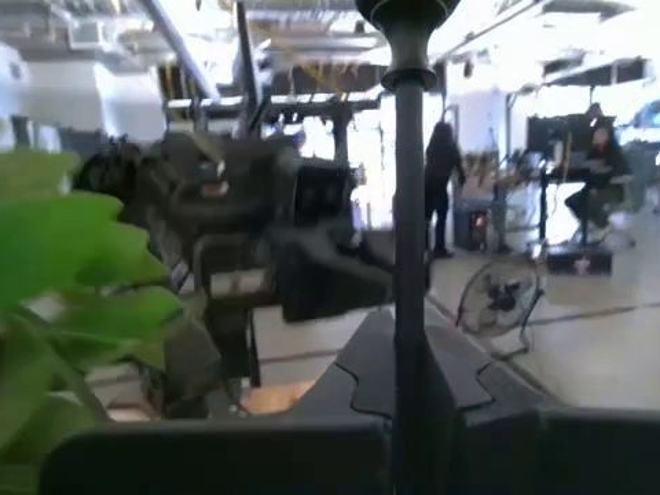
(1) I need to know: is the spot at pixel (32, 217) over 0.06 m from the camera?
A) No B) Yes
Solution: B)
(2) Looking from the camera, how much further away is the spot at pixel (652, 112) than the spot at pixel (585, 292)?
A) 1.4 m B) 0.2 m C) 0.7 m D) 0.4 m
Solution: A)
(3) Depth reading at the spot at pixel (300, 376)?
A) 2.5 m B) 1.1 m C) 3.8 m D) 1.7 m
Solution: A)
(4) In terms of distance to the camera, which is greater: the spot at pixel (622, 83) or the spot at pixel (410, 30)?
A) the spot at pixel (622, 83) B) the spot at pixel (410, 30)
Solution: A)
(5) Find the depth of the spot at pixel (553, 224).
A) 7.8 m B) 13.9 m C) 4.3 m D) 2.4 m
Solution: C)
